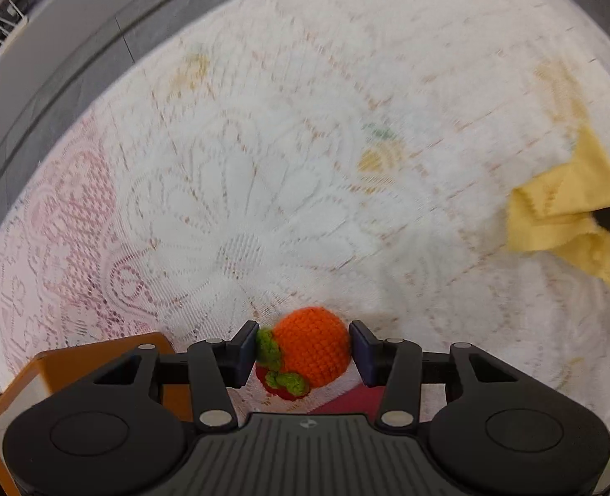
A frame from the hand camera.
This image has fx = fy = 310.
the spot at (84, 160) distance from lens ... 23.0 cm
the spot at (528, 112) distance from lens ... 17.9 cm
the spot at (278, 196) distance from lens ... 19.6 cm
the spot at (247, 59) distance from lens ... 21.7 cm
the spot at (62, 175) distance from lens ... 23.3 cm
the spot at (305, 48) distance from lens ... 21.1 cm
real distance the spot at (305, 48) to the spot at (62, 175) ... 25.8 cm
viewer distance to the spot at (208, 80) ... 21.9 cm
